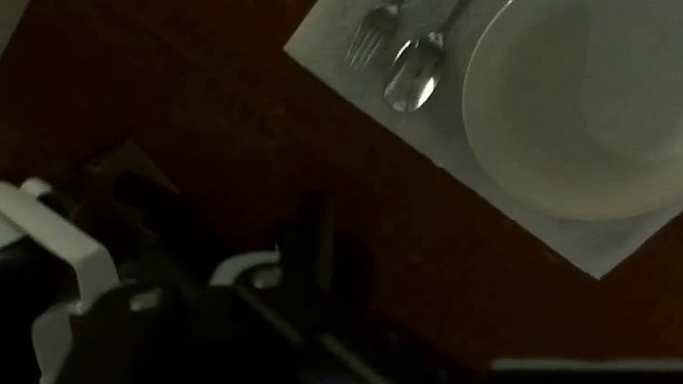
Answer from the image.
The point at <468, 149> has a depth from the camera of 55.5 centimeters.
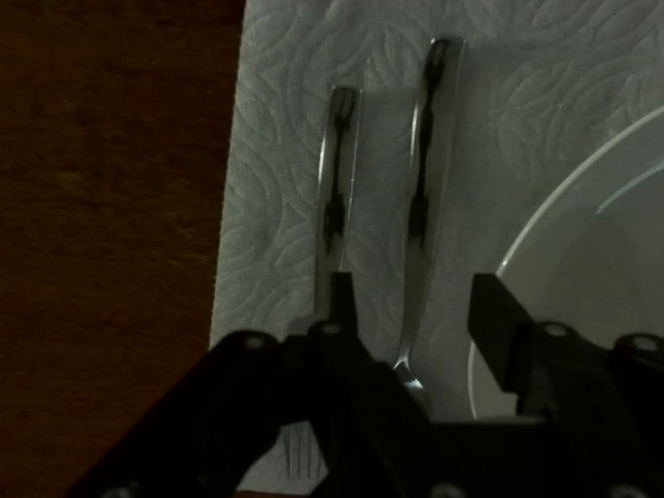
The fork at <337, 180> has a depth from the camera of 19.8 centimeters.
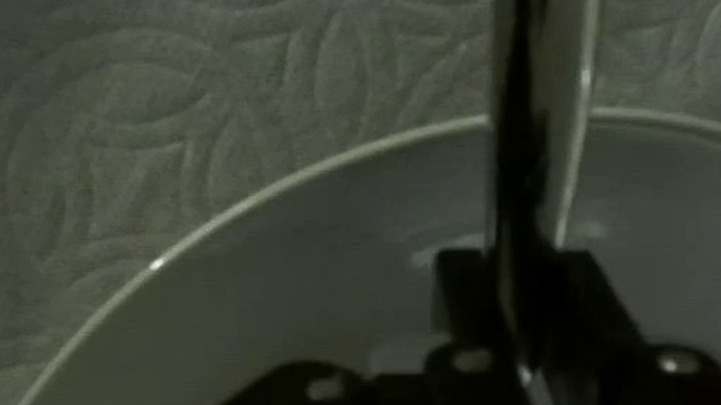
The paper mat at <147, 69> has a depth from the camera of 18.2 centimeters.
